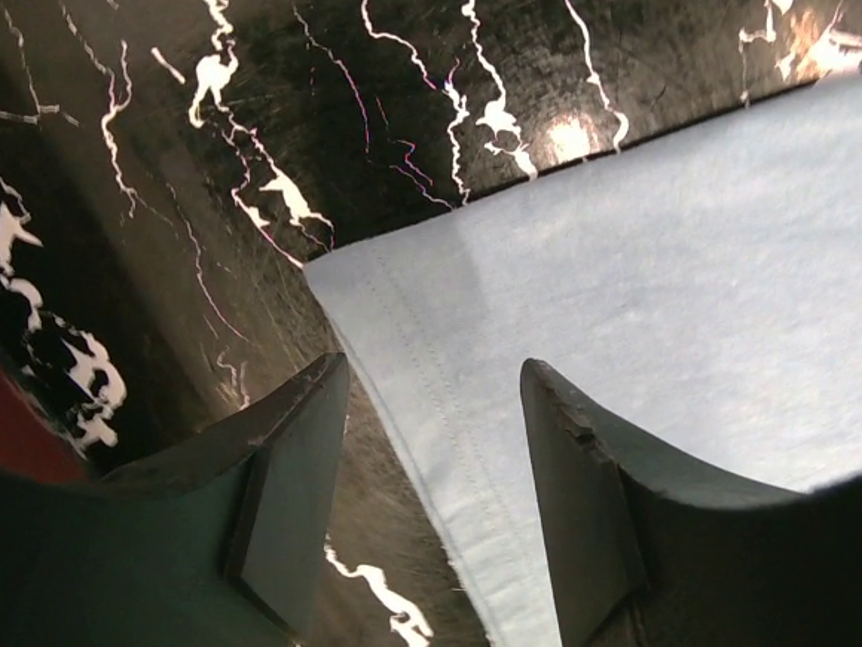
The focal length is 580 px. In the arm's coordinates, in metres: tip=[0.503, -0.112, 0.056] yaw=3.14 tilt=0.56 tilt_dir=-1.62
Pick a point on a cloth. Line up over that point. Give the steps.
Cloth: at (715, 275)
Going straight down, the gripper lands at: (432, 318)
Gap right in the picture ≈ 0.090 m
Gap up in the picture ≈ 0.015 m
Picture right, in the arm's axes = (cos(yaw), sin(yaw)) = (cos(3.14), sin(3.14)) = (-1.000, 0.002)
Picture up, in the arm's axes = (-sin(yaw), cos(yaw)) = (-0.002, -1.000)
Move = gap right × picture right + gap up × picture up = 0.090 × (-1.000, 0.002) + 0.015 × (-0.002, -1.000) = (-0.090, -0.015) m
Target = tip + move = (0.503, -0.112) + (-0.090, -0.015) = (0.413, -0.127) m
Length of the move = √((-0.090)² + (-0.015)²) = 0.091 m
Lined up to begin with (within 0.02 m)? 0.091 ≥ 0.02, so no
